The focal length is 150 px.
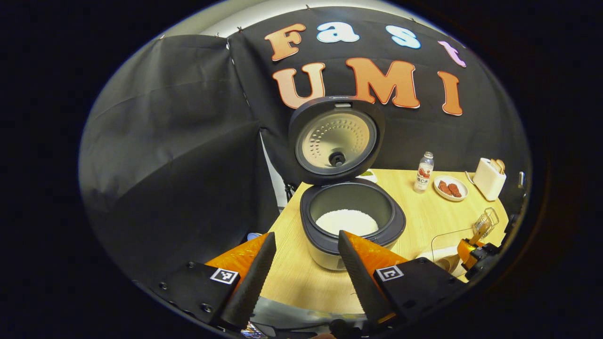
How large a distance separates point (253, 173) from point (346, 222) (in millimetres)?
767

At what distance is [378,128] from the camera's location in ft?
0.947

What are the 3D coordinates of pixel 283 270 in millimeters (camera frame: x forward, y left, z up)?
(305, 49, -285)

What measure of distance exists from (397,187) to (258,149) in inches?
34.74

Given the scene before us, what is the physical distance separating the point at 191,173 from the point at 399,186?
91.8cm

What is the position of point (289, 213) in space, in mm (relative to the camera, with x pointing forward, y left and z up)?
(523, 47, -172)

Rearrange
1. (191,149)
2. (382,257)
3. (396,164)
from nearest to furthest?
1. (382,257)
2. (191,149)
3. (396,164)

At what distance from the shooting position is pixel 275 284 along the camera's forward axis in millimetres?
260

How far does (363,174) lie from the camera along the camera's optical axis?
2.190ft

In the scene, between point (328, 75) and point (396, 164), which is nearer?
point (328, 75)

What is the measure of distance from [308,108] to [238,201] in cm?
80.1

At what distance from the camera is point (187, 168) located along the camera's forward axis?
50.4 centimetres

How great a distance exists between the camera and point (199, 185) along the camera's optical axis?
0.571m

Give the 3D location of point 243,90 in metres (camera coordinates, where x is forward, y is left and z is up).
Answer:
(0.800, 0.383, 0.601)

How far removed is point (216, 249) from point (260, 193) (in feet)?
1.858

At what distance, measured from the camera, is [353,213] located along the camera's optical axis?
40.3cm

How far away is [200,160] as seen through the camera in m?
0.572

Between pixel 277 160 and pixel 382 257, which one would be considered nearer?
pixel 382 257

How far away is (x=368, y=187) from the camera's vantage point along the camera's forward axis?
0.359 m

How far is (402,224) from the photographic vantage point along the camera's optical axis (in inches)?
8.94

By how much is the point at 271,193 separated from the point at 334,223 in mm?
926

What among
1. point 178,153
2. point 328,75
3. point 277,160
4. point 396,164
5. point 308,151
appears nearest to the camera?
point 308,151

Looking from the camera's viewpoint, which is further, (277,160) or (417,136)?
(277,160)
